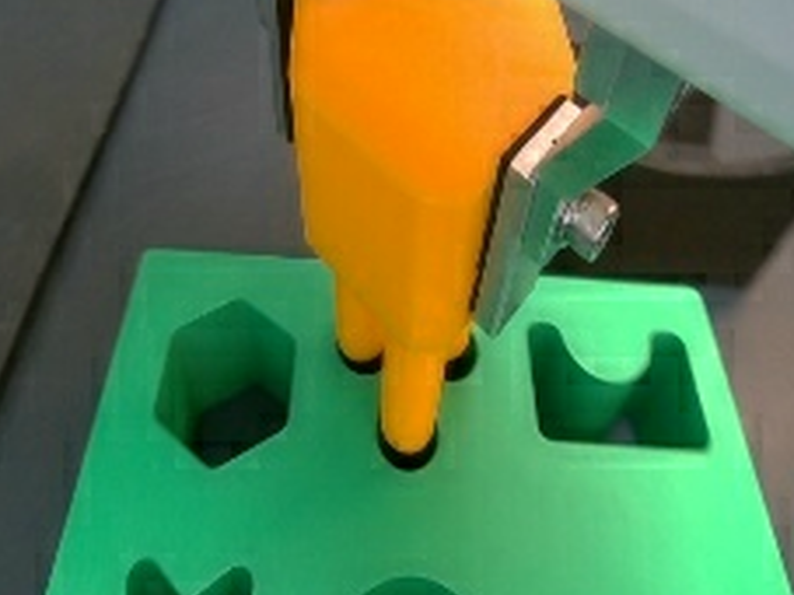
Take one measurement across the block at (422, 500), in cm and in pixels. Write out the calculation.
Physical span ≈ 22.8 cm
Edge pixels: (75, 500), (760, 500)
Span in pixels = 760 - 75 = 685 px
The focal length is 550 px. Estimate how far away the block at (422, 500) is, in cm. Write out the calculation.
Distance from the camera = focal length * physical span / span in pixels = 550 * 22.8 / 685 = 18.3 cm
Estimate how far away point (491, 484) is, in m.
0.183
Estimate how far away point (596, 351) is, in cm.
20.8
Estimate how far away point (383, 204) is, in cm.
12.0
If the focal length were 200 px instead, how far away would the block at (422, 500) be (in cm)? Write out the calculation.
Distance from the camera = focal length * physical span / span in pixels = 200 * 22.8 / 685 = 6.7 cm
